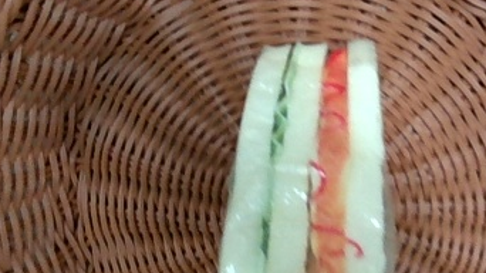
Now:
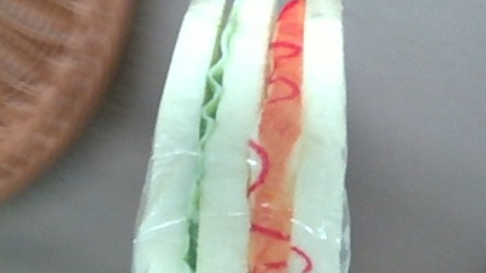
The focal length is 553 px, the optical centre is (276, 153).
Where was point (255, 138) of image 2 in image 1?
moved
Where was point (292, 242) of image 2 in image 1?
moved
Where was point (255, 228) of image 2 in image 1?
moved
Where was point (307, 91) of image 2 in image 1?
moved
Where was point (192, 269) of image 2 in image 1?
moved
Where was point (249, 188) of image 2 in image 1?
moved
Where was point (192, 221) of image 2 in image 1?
moved
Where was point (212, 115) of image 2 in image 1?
moved
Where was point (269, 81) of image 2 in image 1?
moved
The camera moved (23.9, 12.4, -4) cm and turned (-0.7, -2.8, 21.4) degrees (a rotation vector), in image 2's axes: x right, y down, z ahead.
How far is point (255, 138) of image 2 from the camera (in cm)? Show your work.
Match in image 1: it moved, so can't triangulate
Estimated depth ≈ 13.9 cm
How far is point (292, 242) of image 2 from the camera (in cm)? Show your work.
Match in image 1: it moved, so can't triangulate
Estimated depth ≈ 12.5 cm
